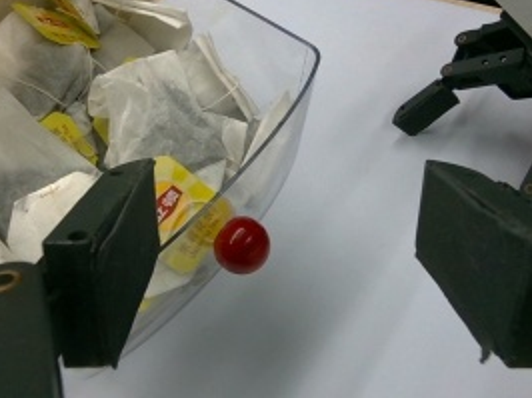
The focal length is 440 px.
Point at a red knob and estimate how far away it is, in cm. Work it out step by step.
Position in the image: (243, 245)
Opposite edges: (242, 217), (242, 273)
Apparent span = 273 - 217 = 56 px
Actual span: about 1.7 cm
Distance from the camera = focal length * actual span / apparent span = 440 * 1.7 / 56 = 13.4 cm
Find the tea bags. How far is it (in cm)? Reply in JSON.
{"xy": [21, 133], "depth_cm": 15.6}
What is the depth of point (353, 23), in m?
0.405
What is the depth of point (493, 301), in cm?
7.5
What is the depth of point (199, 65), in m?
0.176
